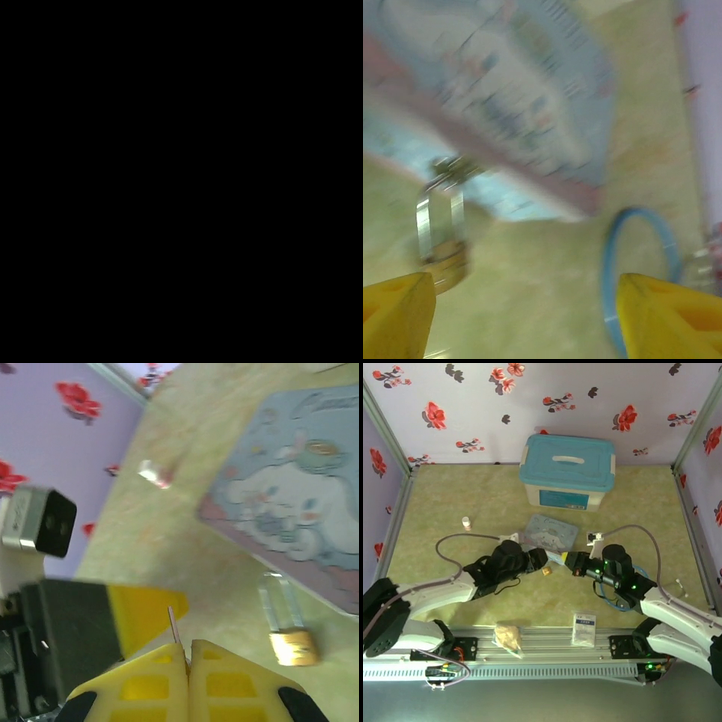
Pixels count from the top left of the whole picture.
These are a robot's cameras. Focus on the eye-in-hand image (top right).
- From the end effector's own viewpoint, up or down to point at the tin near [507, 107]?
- up
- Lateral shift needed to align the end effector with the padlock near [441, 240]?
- 5.4 centimeters left
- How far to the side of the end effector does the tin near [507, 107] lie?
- 0.9 centimeters left
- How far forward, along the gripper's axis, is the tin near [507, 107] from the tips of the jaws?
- approximately 7.4 centimeters
